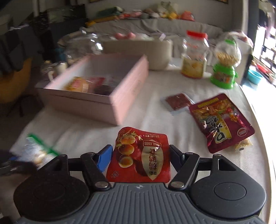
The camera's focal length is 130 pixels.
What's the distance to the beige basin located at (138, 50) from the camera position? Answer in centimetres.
35
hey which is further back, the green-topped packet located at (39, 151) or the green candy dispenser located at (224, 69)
green candy dispenser
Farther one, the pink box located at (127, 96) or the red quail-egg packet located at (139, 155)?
pink box
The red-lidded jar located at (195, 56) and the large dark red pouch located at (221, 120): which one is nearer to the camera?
large dark red pouch
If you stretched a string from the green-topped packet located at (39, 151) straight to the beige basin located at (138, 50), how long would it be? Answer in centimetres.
36
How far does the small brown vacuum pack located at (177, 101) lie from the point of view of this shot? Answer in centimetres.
28
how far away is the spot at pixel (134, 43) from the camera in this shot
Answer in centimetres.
34
